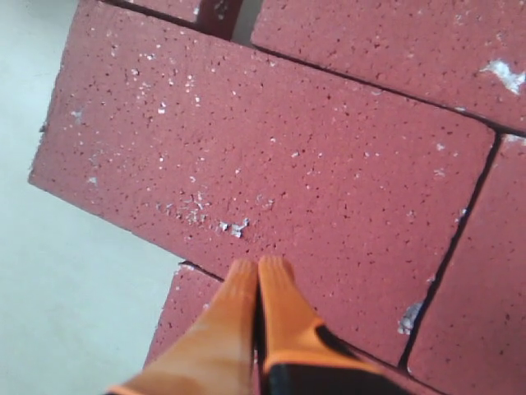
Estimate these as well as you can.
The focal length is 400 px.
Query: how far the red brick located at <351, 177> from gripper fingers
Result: 93 millimetres, roughly.
